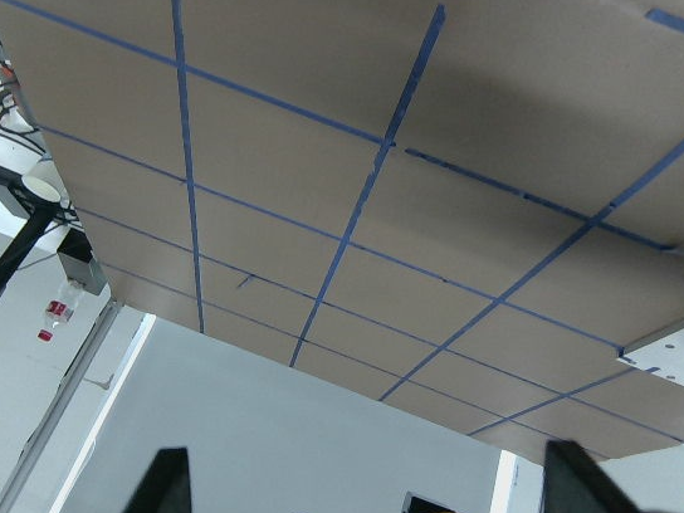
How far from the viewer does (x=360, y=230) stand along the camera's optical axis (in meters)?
0.810

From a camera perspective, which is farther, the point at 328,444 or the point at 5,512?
the point at 328,444

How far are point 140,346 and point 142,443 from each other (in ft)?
1.323

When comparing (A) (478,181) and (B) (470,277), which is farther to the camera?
(B) (470,277)

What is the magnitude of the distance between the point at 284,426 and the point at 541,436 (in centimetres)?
133.8

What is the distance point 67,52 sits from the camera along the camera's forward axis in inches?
26.04

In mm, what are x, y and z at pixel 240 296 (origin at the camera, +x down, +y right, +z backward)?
(79, -203, -1164)

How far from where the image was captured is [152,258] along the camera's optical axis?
1.134 m

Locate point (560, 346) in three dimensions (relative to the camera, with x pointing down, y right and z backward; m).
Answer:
(0.140, 0.338, -0.924)

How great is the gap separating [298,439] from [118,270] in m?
1.415

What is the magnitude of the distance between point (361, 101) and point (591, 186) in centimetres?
24.8

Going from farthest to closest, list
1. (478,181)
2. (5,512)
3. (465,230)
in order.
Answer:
(5,512) → (465,230) → (478,181)

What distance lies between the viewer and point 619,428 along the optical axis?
3.749ft

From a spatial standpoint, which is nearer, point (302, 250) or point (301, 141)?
point (301, 141)

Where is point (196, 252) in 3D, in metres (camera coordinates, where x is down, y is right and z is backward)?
(-0.008, -0.260, -1.040)

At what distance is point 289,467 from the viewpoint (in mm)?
2392

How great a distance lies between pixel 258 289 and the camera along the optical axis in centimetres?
110.1

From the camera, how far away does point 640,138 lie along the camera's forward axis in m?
0.528

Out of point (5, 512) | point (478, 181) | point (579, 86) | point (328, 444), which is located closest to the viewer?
point (579, 86)

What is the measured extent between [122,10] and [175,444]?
2.129 meters

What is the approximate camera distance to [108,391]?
2461 mm

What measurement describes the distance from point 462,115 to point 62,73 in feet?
1.594

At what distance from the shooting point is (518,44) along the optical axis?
1.578 ft
